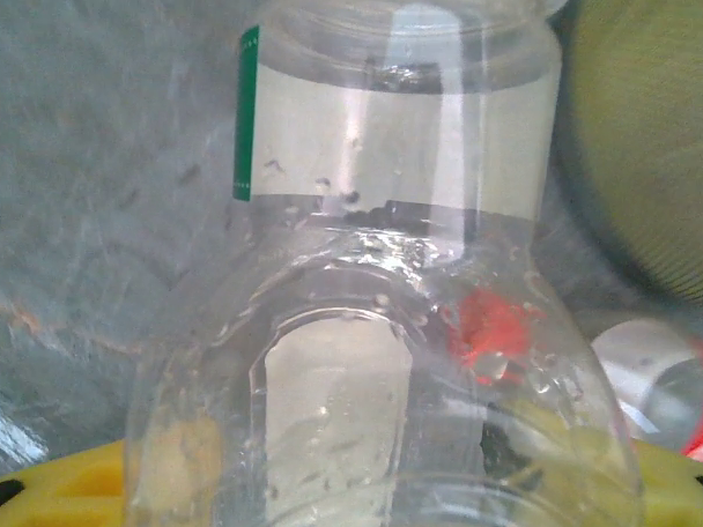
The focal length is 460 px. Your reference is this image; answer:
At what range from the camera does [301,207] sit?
17.7 cm

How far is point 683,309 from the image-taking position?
230mm

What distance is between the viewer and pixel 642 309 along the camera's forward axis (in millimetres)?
229

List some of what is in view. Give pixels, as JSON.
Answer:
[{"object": "clear bottle", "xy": [387, 328]}]

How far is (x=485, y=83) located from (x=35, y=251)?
18.8cm

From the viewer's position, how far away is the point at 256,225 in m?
0.176

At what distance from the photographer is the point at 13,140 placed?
159 mm

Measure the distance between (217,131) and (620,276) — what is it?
0.202m

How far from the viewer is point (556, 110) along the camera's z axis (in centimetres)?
21.3

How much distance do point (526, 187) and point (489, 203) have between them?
0.024 metres

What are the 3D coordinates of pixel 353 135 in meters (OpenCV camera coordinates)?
(0.001, -0.051, 0.181)

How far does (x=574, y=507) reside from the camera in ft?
0.191

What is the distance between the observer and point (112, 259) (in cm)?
16.5

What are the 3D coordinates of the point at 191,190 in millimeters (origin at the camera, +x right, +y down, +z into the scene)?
(-62, -28, 174)

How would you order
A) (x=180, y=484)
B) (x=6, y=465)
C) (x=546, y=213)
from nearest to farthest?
(x=180, y=484) < (x=6, y=465) < (x=546, y=213)

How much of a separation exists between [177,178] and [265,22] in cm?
7.3

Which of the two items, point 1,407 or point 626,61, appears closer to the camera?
point 1,407
